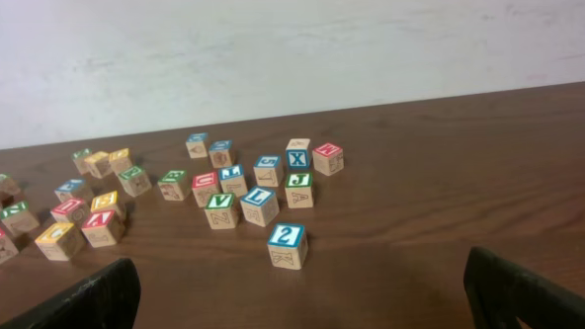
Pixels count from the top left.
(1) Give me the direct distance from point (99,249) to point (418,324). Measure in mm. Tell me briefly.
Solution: Close to 345 mm.
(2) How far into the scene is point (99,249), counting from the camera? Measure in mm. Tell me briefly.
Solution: Roughly 369 mm.
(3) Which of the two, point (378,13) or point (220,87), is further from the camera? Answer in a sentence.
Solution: Point (220,87) is the farther one.
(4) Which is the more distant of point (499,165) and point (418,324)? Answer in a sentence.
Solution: My answer is point (499,165).
